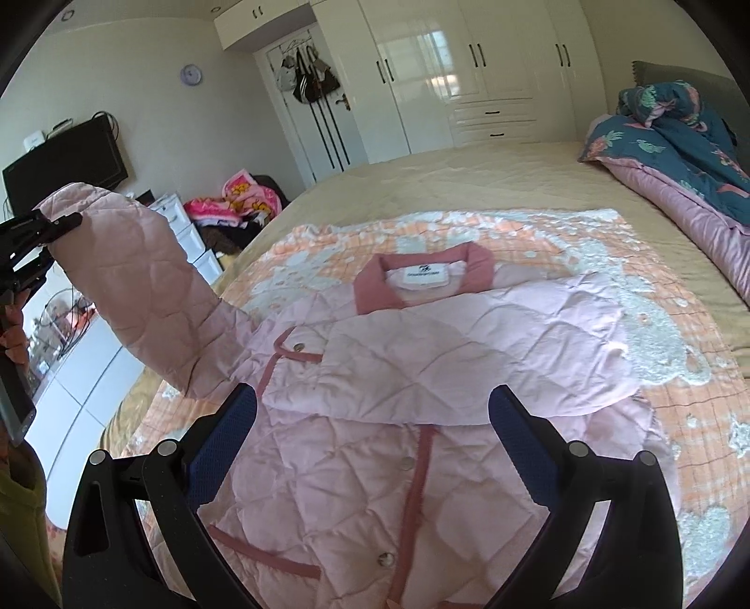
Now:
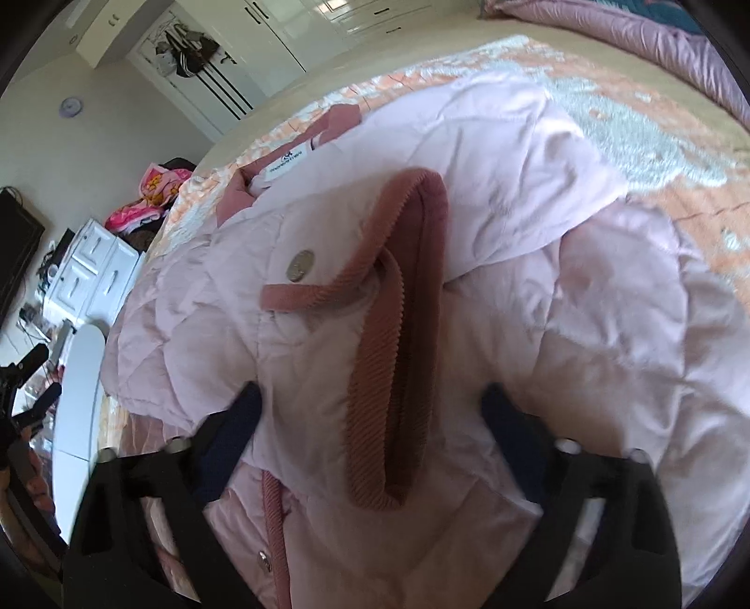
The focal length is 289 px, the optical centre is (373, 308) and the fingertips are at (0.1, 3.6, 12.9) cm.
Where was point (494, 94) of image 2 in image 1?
[591, 312]
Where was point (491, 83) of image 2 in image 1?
[590, 294]
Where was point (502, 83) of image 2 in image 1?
[596, 299]
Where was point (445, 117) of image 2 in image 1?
[560, 318]
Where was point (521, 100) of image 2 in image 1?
[603, 322]
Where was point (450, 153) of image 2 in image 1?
[558, 351]
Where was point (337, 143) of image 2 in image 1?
[488, 301]
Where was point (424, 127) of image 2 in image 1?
[547, 320]
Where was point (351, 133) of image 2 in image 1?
[498, 296]
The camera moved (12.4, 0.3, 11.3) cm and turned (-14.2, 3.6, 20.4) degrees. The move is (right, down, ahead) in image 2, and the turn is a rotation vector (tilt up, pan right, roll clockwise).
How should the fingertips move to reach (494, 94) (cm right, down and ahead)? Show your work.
Same point in image 1: (591, 312)
Lens distortion: too large to triangulate
Estimated depth ≈ 14.6 cm
Right of the camera ≈ 8.5 cm
Down from the camera ≈ -14.9 cm
From the fingertips = (right, down, depth) - fingertips = (8.5, -14.9, 14.6) - (0.1, 3.6, 12.9) = (8.4, -18.5, 1.7) cm
Between the fingers? no
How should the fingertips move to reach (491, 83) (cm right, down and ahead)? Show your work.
Same point in image 1: (590, 294)
Lens distortion: too large to triangulate
Estimated depth ≈ 15.8 cm
Right of the camera ≈ 9.1 cm
Down from the camera ≈ -17.4 cm
From the fingertips = (right, down, depth) - fingertips = (9.1, -17.4, 15.8) - (0.1, 3.6, 12.9) = (9.0, -21.0, 2.9) cm
Between the fingers? no
